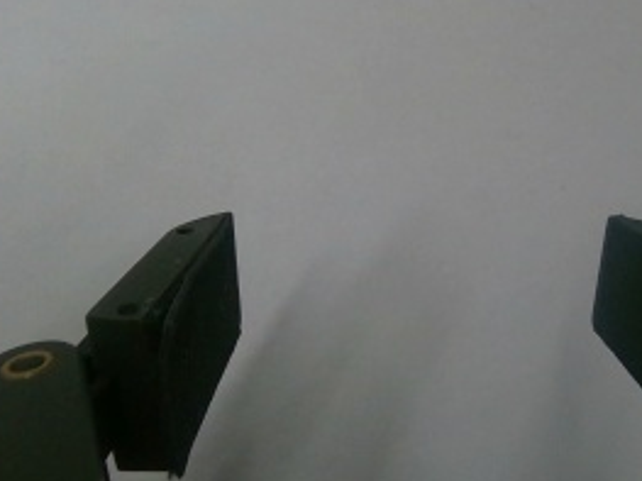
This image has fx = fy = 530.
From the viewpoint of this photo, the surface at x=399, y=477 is 12.3 cm away.
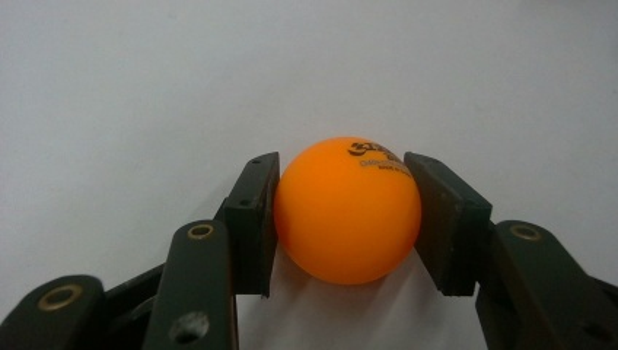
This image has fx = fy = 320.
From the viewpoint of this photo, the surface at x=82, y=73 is 13.7 cm away.
